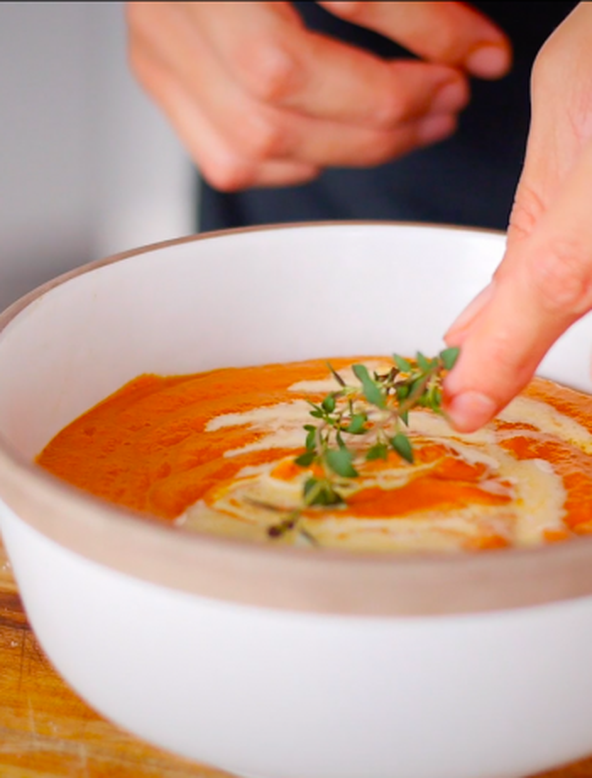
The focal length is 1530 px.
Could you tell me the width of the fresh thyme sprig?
Roughly 2.3cm.
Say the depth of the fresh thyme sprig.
Roughly 33.1cm.
